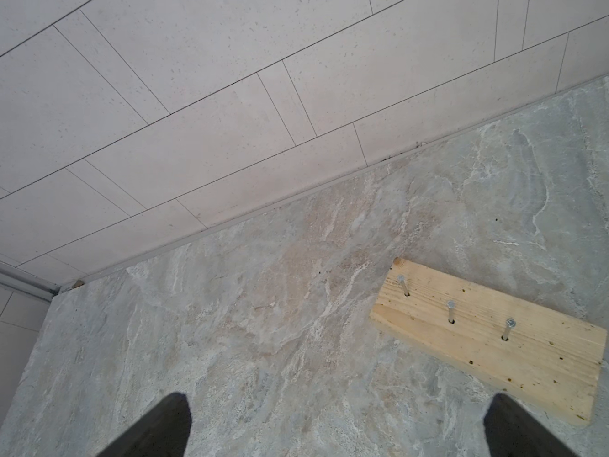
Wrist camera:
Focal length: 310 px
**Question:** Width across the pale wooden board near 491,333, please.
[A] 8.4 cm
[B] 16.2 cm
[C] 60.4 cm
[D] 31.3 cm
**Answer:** A

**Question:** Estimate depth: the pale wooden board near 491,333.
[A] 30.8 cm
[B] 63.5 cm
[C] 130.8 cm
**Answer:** A

